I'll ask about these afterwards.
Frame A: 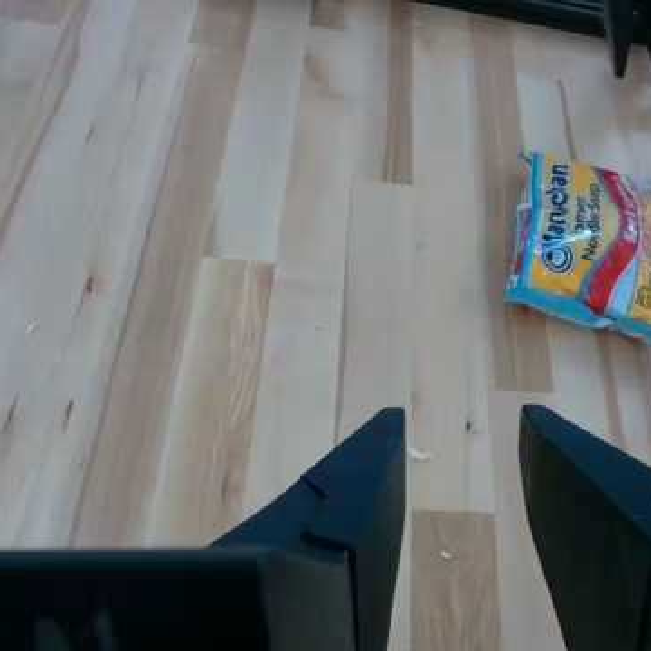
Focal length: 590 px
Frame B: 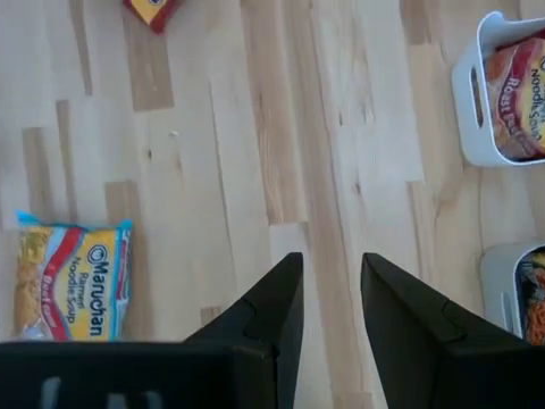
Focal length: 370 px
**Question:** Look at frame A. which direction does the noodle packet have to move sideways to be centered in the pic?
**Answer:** left

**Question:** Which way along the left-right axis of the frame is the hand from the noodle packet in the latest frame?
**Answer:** right

